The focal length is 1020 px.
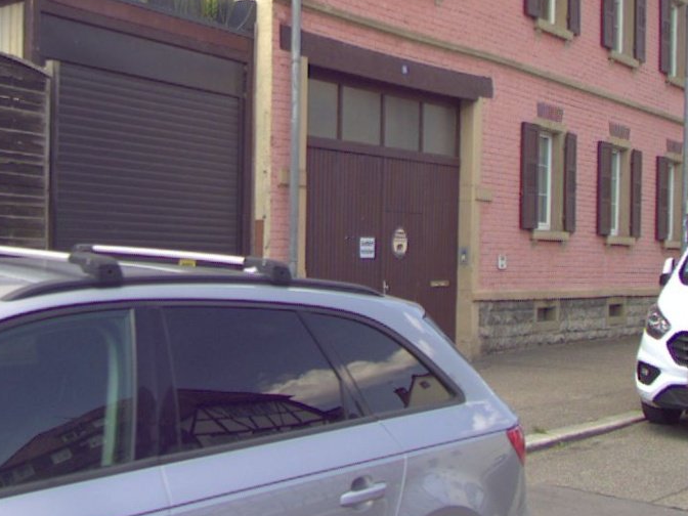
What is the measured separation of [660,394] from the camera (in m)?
9.36

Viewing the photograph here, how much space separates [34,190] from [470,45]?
780 centimetres

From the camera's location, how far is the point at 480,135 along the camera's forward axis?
48.3 ft

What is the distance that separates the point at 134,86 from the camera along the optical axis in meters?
9.47

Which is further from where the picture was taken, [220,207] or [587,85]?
[587,85]

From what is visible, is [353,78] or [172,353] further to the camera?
[353,78]

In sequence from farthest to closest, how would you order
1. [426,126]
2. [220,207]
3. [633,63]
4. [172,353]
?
[633,63] > [426,126] > [220,207] > [172,353]

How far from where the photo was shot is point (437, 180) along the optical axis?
14.2 meters

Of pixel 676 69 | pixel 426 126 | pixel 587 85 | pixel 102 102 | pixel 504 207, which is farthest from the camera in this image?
pixel 676 69

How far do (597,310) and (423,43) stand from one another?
6.64 metres

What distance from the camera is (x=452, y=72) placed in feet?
46.0

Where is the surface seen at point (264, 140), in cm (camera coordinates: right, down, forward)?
(-87, -121, 1095)

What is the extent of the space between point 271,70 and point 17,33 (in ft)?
10.3

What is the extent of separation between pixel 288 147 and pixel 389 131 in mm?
4676

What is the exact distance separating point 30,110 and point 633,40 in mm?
13978

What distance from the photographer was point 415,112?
15.3m

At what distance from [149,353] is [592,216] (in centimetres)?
1540

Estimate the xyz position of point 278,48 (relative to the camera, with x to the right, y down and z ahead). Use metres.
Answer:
(-0.72, -2.15, 10.91)

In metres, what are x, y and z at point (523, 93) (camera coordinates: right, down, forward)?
(2.56, -2.34, 15.78)

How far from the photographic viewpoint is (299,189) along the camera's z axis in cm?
1103

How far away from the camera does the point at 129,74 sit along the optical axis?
30.8 ft

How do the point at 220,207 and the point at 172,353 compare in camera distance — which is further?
the point at 220,207

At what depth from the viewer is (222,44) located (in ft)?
34.2
